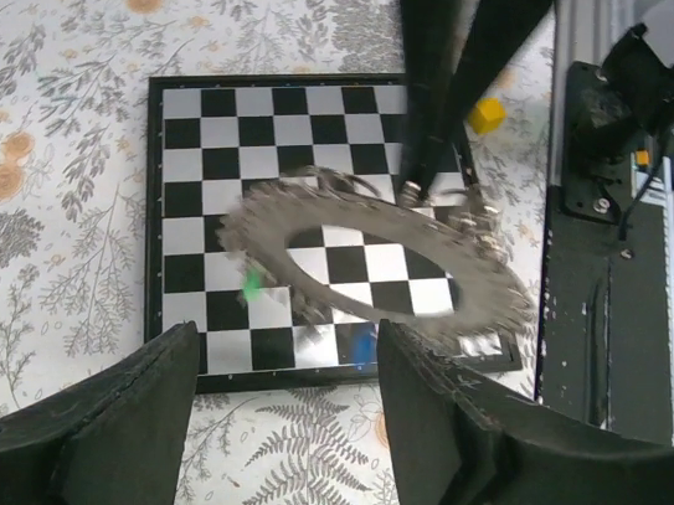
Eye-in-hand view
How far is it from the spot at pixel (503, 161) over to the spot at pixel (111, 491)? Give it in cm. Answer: ~55.3 cm
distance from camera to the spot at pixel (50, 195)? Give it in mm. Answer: ~481 mm
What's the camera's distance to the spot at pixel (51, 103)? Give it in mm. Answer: ~519 mm
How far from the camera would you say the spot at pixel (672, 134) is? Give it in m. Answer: ~0.617 m
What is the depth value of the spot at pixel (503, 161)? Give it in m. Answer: ~0.574 m
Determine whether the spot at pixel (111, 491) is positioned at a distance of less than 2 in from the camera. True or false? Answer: False
